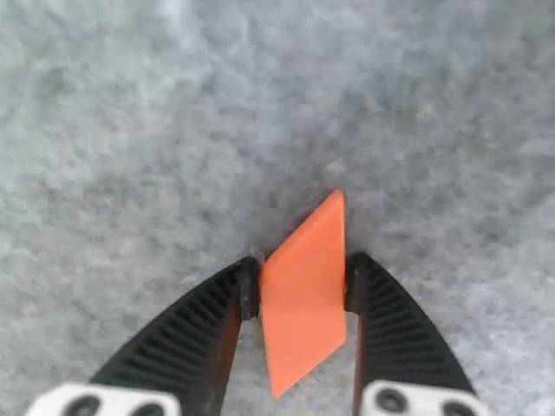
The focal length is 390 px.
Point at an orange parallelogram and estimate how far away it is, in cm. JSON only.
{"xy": [303, 273], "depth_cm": 11.5}
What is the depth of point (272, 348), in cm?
12.6
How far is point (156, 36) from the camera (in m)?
0.093
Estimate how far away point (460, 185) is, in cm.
10.7
